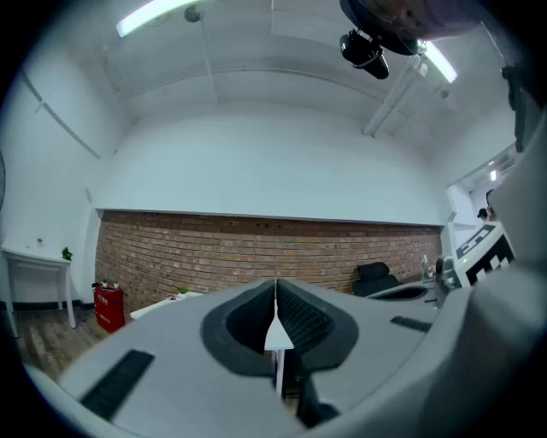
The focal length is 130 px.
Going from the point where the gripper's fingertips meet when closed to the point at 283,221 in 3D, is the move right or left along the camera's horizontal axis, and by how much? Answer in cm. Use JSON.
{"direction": "right", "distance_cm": 7.3}

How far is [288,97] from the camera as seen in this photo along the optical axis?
1329 mm

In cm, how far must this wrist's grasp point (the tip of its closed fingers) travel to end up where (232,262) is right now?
101.3

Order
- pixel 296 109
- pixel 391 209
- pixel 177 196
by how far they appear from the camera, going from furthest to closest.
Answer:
1. pixel 296 109
2. pixel 391 209
3. pixel 177 196

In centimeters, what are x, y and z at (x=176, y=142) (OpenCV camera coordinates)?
(-111.7, -86.6, 114.2)

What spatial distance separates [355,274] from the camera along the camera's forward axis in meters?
1.052

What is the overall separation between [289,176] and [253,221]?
509mm

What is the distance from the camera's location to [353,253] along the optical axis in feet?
3.635

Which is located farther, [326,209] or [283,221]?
[283,221]

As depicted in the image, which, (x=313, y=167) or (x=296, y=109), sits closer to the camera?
(x=313, y=167)

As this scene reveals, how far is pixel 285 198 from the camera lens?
1045 mm

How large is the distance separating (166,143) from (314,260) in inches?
81.17

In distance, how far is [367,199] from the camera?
3.650 feet

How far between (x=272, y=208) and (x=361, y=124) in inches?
75.16

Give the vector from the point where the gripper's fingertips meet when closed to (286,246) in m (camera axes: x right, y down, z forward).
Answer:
(0.099, 0.193, 0.972)

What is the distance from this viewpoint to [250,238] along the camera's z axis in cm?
107.7

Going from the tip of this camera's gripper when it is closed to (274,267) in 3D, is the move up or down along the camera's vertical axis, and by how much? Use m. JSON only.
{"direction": "down", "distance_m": 0.354}

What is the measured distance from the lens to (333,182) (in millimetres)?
1122

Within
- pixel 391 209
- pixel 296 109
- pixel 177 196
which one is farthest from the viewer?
pixel 296 109

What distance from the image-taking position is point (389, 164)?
128.5cm

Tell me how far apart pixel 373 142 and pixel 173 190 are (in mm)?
2451

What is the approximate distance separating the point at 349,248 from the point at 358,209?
38.4cm

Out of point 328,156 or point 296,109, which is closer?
point 328,156

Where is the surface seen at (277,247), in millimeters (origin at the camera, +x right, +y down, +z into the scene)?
(27, 251, 1072)

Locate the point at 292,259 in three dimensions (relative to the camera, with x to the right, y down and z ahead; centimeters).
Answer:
(15.6, 35.2, 105.4)

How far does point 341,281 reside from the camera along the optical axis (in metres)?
1.023

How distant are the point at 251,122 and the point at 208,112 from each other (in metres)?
0.687
